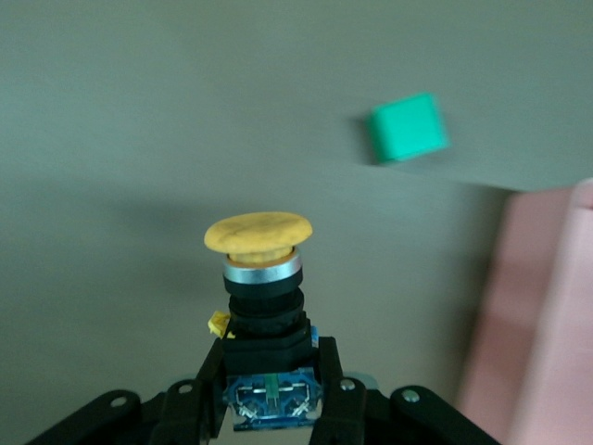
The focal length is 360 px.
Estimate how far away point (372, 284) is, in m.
0.37
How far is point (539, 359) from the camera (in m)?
0.28
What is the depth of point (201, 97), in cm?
35.4
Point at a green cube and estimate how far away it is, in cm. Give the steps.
Location: (406, 129)
Opposite edges: (398, 101), (414, 156)
Size in pixels = √((414 - 398)² + (156 - 101)²) = 57 px
Actual size ≈ 5.1 cm
Depth = focal length · actual size / size in pixels = 360 · 5.1 / 57 = 32.2 cm
